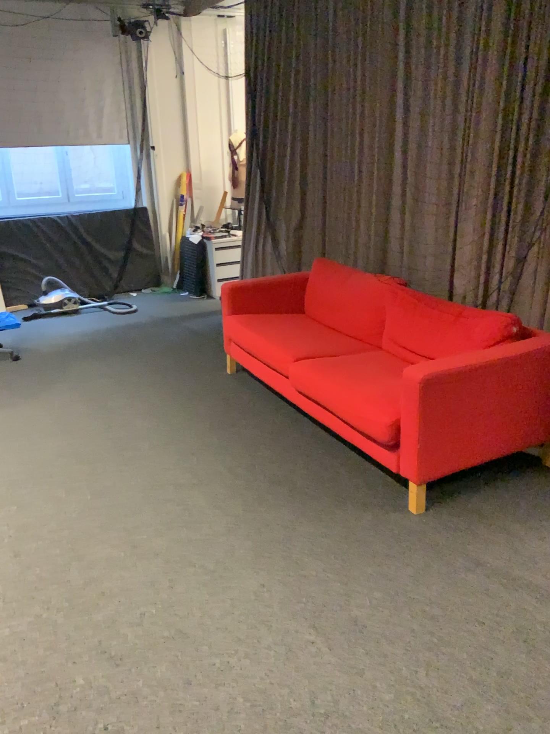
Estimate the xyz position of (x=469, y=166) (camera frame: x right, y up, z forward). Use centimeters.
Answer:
(106, 104, 330)

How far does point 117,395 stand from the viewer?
391 centimetres

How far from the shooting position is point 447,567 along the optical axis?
224 centimetres

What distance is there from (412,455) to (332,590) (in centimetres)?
64

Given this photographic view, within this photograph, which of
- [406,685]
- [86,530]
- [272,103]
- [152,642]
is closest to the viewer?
[406,685]

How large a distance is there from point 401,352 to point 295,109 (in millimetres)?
2501

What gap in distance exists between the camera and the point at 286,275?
171 inches

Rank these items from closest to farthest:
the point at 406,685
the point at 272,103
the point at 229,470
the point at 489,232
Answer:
1. the point at 406,685
2. the point at 229,470
3. the point at 489,232
4. the point at 272,103

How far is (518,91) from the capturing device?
2.95 m

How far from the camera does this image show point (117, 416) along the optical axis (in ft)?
11.9

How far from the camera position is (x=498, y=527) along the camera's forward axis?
96.7 inches

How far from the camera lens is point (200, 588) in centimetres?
218

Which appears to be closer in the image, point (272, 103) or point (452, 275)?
point (452, 275)

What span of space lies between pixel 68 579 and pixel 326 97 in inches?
144

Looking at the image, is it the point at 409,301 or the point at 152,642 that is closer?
the point at 152,642

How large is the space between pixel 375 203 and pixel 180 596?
295 cm

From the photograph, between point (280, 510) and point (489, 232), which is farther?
point (489, 232)

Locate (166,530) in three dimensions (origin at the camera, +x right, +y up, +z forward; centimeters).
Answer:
(-44, -71, 252)

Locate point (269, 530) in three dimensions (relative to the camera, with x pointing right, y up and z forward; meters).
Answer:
(-0.02, -0.70, 2.50)

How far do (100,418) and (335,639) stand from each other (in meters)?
2.12

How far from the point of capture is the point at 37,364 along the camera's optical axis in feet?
14.9

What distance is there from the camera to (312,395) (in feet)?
10.3

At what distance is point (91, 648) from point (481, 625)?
1248mm
